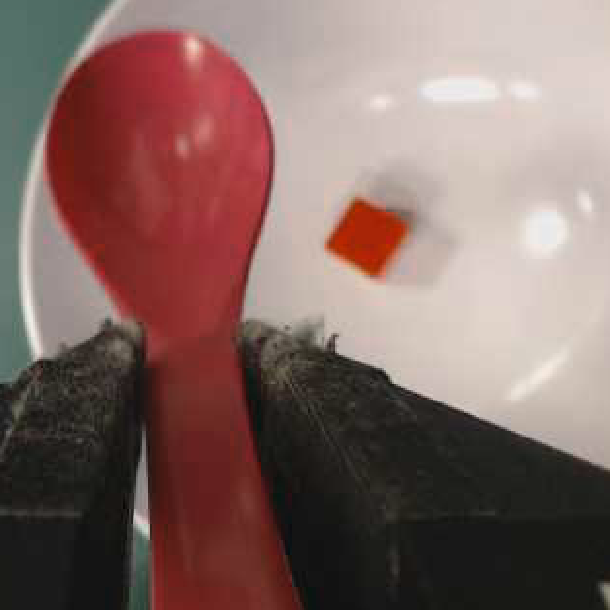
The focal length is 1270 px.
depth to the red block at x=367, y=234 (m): 0.27
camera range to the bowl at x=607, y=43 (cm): 26
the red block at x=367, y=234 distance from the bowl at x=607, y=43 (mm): 61
